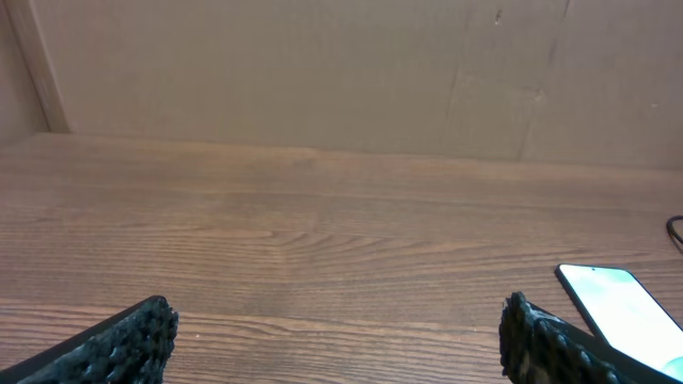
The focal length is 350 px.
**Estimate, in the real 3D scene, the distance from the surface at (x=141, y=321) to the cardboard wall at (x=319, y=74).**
54.1 cm

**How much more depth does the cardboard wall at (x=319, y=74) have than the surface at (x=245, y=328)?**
28.0 cm

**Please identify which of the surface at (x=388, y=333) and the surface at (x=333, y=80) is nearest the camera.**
the surface at (x=388, y=333)

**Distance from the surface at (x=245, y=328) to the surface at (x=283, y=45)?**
43.7 cm

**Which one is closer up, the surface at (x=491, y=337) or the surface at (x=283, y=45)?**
the surface at (x=491, y=337)

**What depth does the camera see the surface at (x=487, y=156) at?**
63.3 cm

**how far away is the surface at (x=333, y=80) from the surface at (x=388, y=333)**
42.1 cm

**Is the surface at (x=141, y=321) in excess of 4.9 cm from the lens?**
yes

